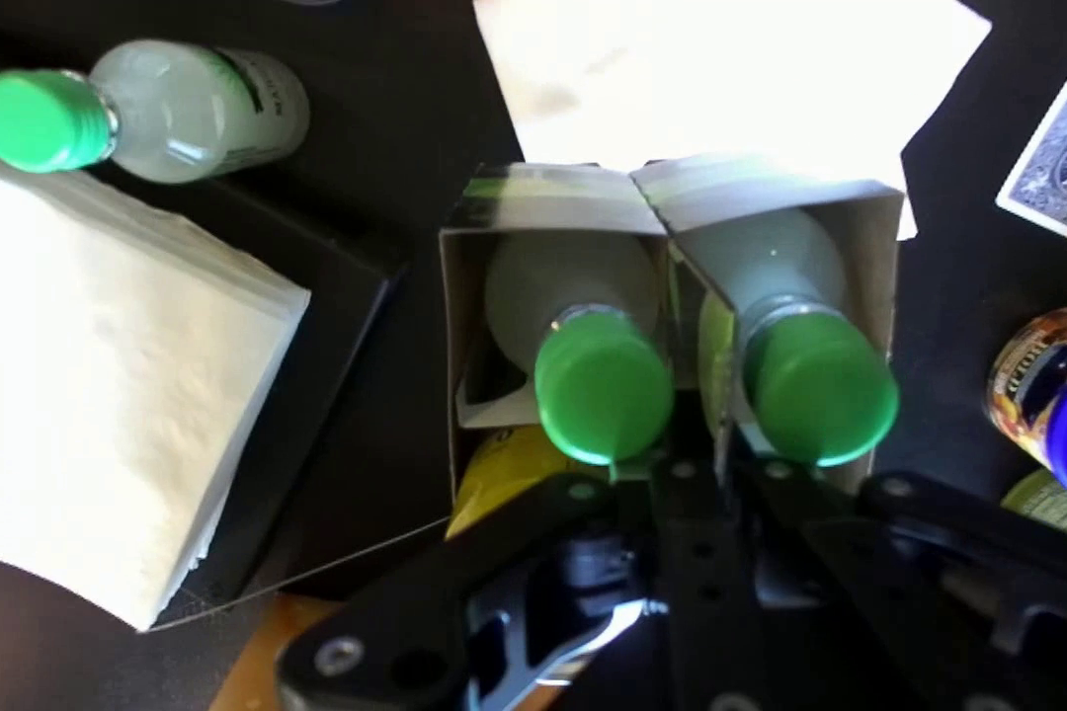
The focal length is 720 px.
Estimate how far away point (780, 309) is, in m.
0.143
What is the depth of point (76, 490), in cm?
31.7
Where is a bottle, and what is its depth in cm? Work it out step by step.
Position in the image: (186, 110)
Edge pixels: (137, 174), (148, 40)
Span in the image = √((148 − 137)² + (174 − 40)²) = 134 px
True span ≈ 4.5 cm
Distance from the camera = focal length × true span ÷ span in the image = 720 × 4.5 ÷ 134 = 24.2 cm
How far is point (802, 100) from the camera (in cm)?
34.2
